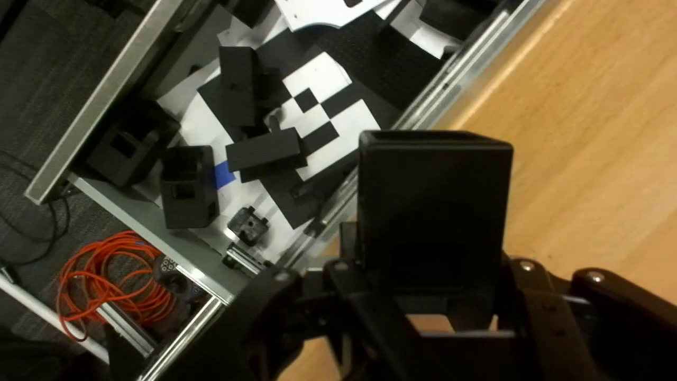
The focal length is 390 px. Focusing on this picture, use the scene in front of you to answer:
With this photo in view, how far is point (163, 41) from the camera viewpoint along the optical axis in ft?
1.202

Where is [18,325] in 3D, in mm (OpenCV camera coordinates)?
(-1047, 432, 1264)

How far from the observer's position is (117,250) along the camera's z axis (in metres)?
1.195

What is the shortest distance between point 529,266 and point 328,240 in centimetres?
14.1

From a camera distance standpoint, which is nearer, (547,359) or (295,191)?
(547,359)

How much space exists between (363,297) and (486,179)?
0.177 feet

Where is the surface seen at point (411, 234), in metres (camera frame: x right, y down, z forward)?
(0.023, 0.014, 0.125)

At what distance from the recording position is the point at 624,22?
18.2 cm

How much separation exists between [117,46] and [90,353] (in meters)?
0.980

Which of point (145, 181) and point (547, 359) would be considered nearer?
point (547, 359)

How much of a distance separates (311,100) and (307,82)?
0.064 feet

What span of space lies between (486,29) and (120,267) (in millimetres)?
1279

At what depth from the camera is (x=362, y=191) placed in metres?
0.124

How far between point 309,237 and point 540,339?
0.774 ft

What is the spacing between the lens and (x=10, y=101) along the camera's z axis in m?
1.130

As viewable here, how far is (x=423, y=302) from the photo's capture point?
5.17 inches

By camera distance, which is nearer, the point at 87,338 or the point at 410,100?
the point at 410,100

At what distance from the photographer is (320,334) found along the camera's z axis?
4.75 inches

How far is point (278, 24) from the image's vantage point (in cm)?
40.8

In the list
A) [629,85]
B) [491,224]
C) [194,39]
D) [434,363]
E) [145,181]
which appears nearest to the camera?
[434,363]

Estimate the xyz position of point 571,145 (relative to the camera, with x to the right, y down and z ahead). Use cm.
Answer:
(11.6, -2.4, 19.5)

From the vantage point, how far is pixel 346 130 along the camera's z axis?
42.7 centimetres

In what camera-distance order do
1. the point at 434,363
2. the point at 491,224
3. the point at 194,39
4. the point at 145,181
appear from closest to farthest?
the point at 434,363 → the point at 491,224 → the point at 194,39 → the point at 145,181
